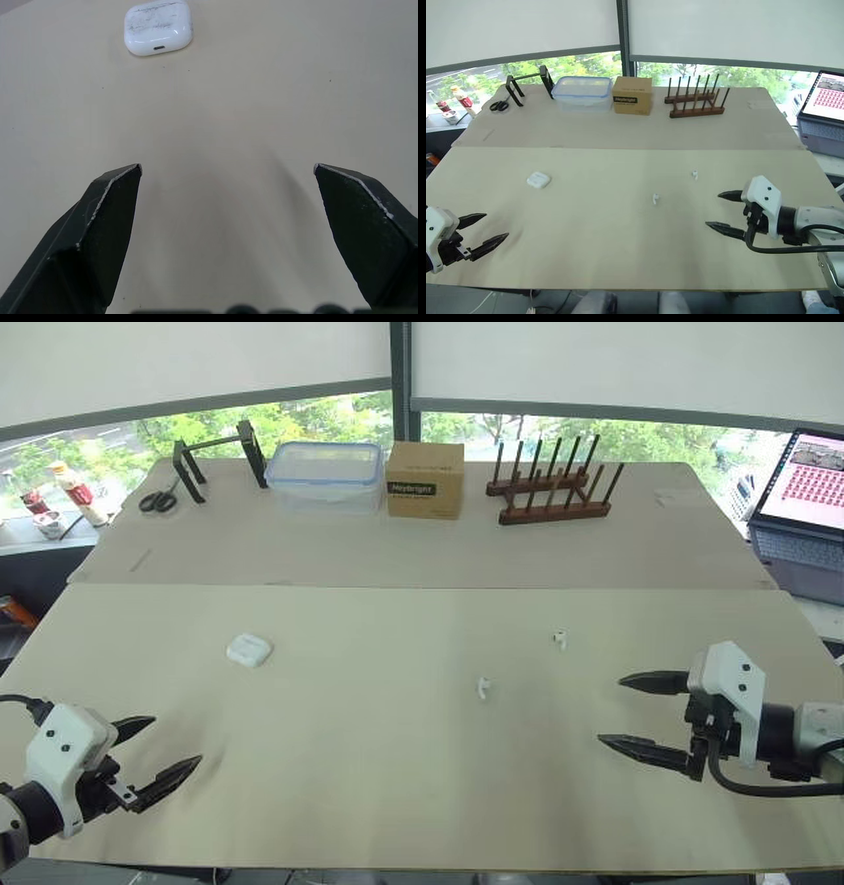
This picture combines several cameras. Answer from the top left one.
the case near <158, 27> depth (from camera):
18.0 cm.
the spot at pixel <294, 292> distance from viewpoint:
10.9 cm.
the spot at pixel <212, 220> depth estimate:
12.7 cm.
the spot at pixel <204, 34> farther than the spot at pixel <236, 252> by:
7.0 cm.
